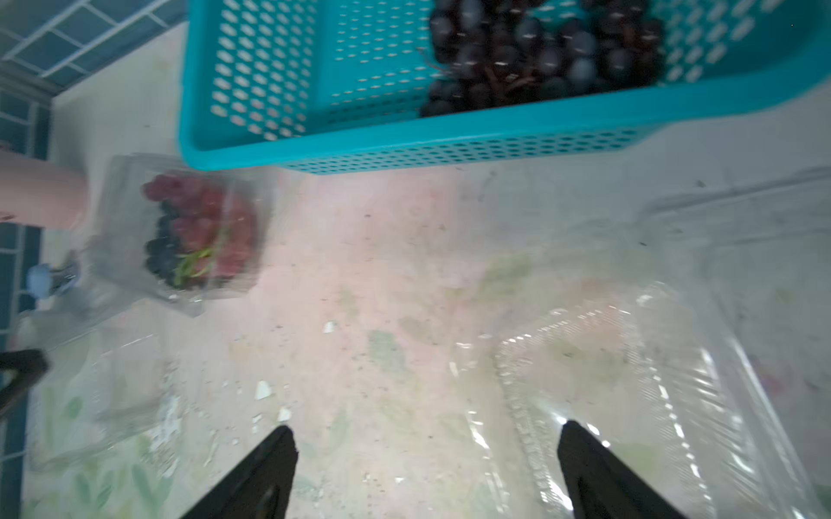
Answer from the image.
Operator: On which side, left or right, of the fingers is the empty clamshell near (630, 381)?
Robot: Right!
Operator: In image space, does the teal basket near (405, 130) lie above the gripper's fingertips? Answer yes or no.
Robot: Yes.
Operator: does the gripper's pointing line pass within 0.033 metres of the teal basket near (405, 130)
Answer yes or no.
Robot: No
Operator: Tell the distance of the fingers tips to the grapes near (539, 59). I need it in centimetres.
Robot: Roughly 22.0 centimetres.
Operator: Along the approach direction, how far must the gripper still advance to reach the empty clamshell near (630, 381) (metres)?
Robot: 0.082 metres forward.
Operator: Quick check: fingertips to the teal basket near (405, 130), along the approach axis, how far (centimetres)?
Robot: Still 11.4 centimetres.
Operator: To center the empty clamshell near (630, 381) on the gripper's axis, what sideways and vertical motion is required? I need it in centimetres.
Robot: The gripper should go 14.3 centimetres right and 6.5 centimetres down.
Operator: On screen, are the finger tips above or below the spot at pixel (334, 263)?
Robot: The finger tips appear below the spot at pixel (334, 263) in the image.
